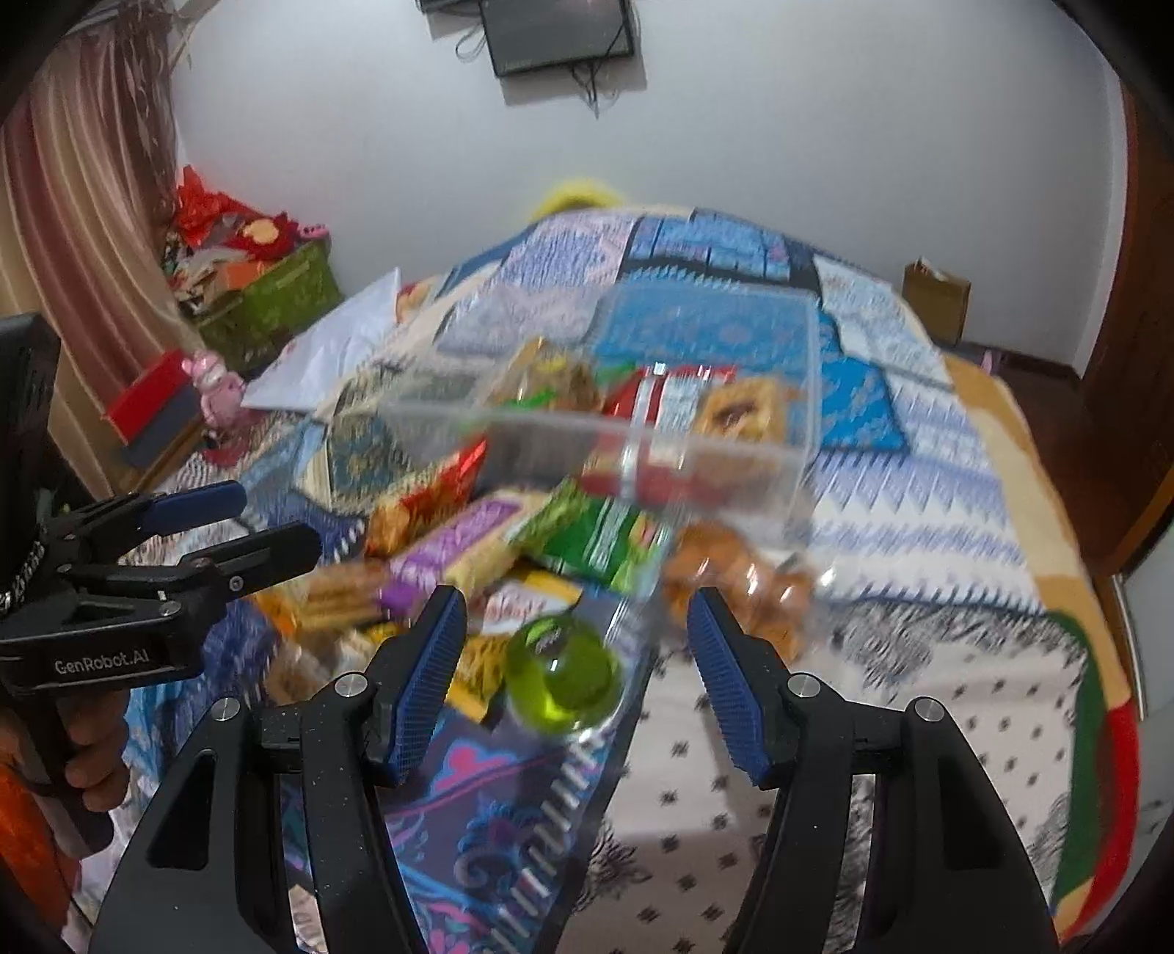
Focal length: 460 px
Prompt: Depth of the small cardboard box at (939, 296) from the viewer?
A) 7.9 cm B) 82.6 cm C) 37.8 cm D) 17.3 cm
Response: B

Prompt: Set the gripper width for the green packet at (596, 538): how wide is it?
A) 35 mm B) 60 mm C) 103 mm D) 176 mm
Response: B

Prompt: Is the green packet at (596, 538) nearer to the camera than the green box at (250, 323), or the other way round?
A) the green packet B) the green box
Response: A

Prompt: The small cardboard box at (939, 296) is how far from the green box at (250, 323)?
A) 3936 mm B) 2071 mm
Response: B

